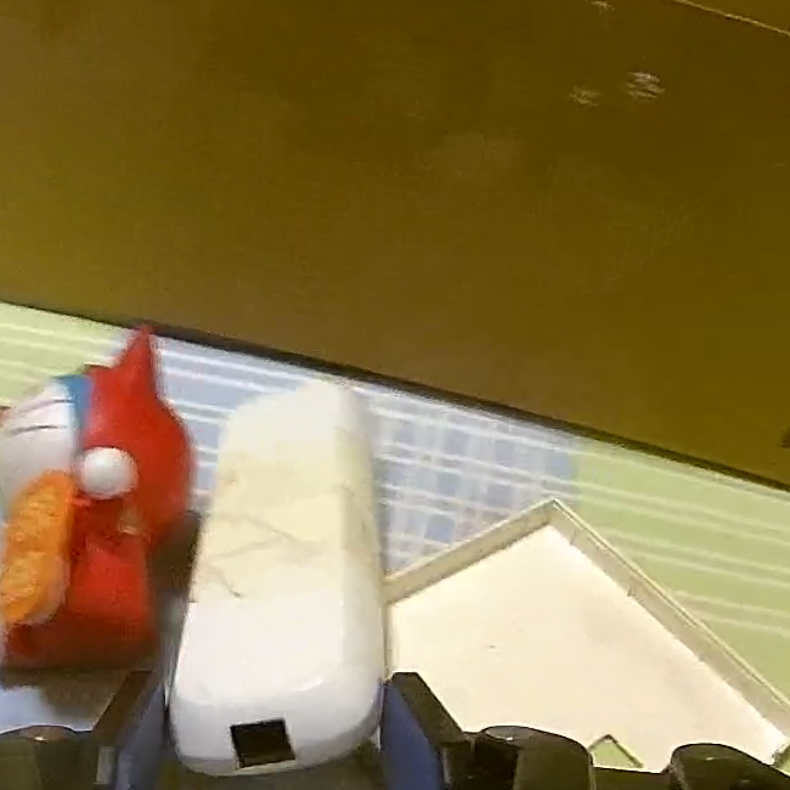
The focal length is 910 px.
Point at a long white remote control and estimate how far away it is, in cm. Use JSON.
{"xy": [278, 669], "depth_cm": 14.0}
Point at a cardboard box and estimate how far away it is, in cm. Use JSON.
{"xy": [637, 181], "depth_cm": 20.1}
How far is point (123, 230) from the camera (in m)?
0.262
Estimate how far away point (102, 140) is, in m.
0.243
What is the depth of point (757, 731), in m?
0.178
